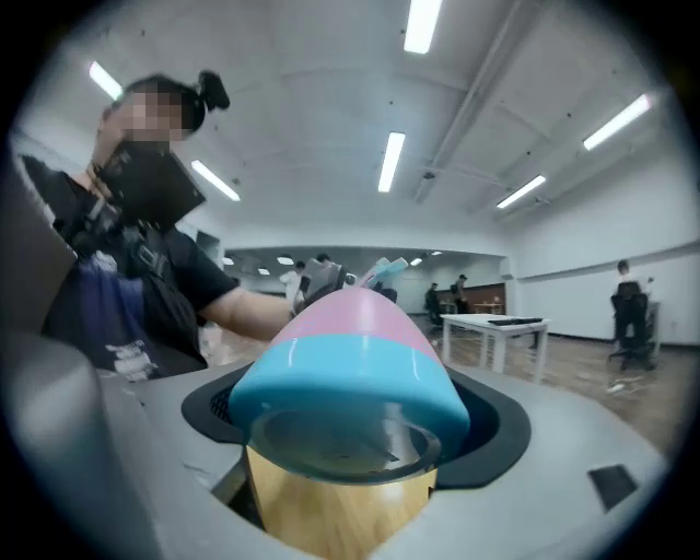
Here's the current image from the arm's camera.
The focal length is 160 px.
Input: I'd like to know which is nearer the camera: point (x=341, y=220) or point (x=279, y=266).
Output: Point (x=341, y=220).
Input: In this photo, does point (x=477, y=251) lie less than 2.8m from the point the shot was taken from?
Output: No.
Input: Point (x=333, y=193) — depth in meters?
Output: 5.64m.
